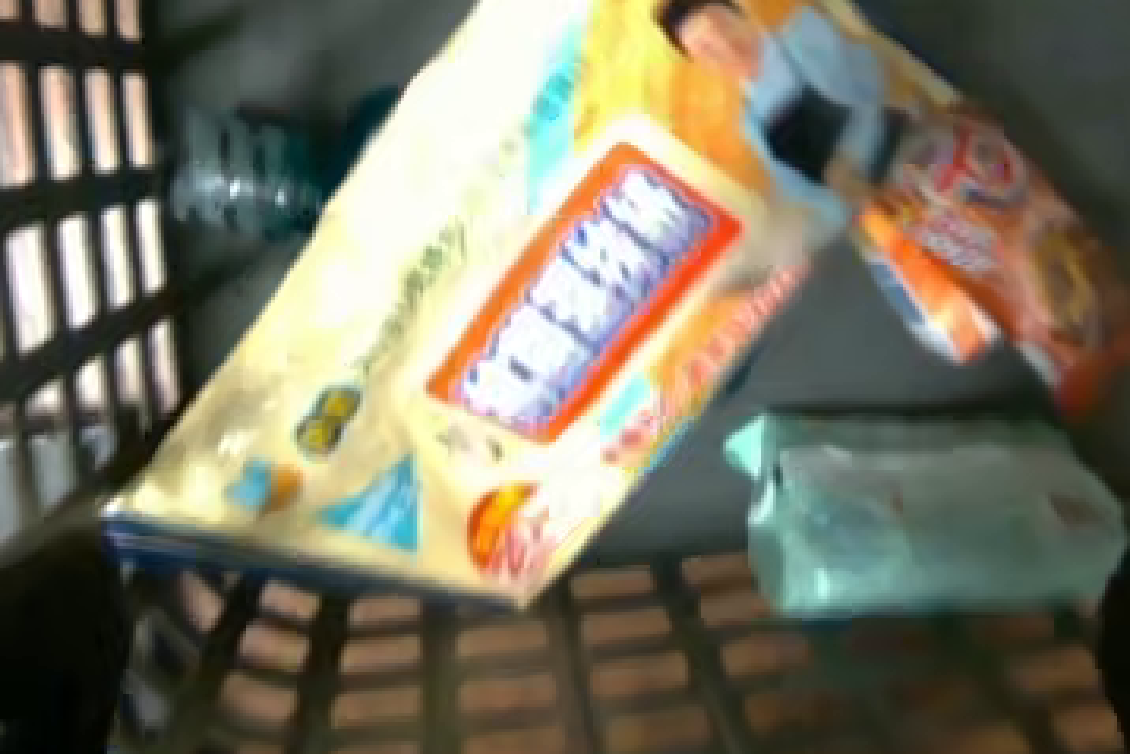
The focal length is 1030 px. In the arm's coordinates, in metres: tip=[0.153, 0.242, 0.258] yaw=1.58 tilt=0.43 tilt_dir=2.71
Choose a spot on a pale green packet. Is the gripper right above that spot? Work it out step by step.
Pale green packet: at (920, 515)
Going straight down, the gripper lands at: (477, 316)
Offset right in the picture ≈ 0.129 m
Offset up in the picture ≈ -0.065 m
Picture right, in the arm's axes = (cos(yaw), sin(yaw)) = (cos(1.58), sin(1.58)) = (-0.009, 1.000)
Picture up, in the arm's axes = (-sin(yaw), cos(yaw)) = (-1.000, -0.009)
Move = offset right × picture right + offset up × picture up = 0.129 × (-0.009, 1.000) + (-0.065) × (-1.000, -0.009) = (0.064, 0.130) m
Goal = tip + move = (0.153, 0.242) + (0.064, 0.130) = (0.217, 0.372) m
Distance to move = √(0.064² + 0.130²) = 0.145 m
Lined up (within 0.02 m)? 0.145 ≥ 0.02, so no
